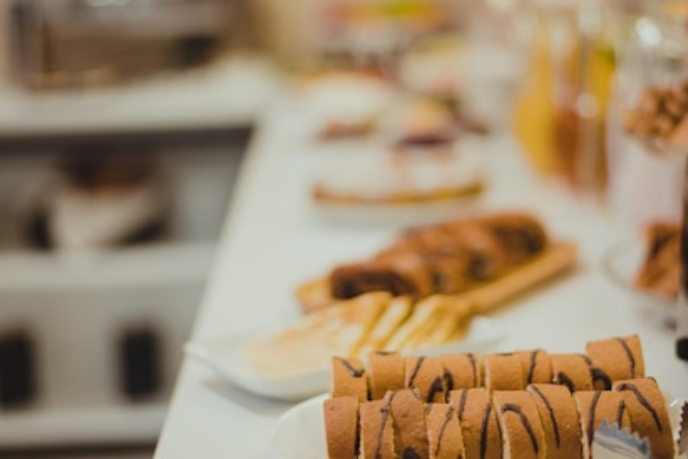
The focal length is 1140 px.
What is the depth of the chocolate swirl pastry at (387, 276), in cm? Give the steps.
Opposite edges: (329, 279), (429, 278)
Actual span ≈ 11.9 cm
Span in pixels = √((429 - 329)² + (279 - 278)²) = 100 px
Distance = focal length · actual span / span in pixels = 1140 · 11.9 / 100 = 135.7 cm
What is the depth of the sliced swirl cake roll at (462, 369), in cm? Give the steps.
Opposite edges: (443, 371), (483, 371)
Actual span ≈ 3.3 cm
Span in pixels = 483 - 443 = 40 px
Distance = focal length · actual span / span in pixels = 1140 · 3.3 / 40 = 94.0 cm
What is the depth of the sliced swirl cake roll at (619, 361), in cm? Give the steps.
Opposite edges: (590, 367), (643, 354)
Actual span ≈ 4.6 cm
Span in pixels = √((643 - 590)² + (367 - 354)²) = 55 px
Distance = focal length · actual span / span in pixels = 1140 · 4.6 / 55 = 95.3 cm
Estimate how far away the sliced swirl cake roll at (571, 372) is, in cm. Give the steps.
Opposite edges: (552, 372), (590, 372)
Actual span ≈ 3.2 cm
Span in pixels = 590 - 552 = 38 px
Distance = focal length · actual span / span in pixels = 1140 · 3.2 / 38 = 96.0 cm
